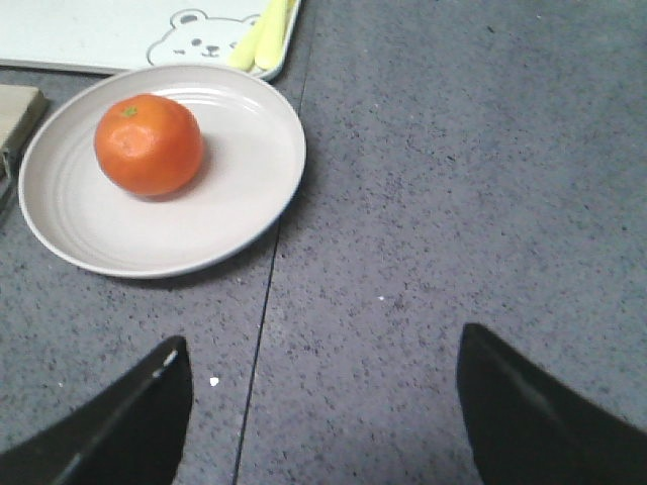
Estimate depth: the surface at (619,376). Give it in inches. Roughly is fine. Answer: Roughly 11 inches.
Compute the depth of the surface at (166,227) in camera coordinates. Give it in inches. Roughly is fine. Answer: Roughly 14 inches.
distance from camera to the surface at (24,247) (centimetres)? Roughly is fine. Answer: Roughly 34 centimetres.
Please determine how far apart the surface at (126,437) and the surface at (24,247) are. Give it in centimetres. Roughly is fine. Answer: Roughly 31 centimetres.
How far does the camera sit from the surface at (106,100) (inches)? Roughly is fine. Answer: Roughly 16 inches.
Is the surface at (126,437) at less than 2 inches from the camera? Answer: No.
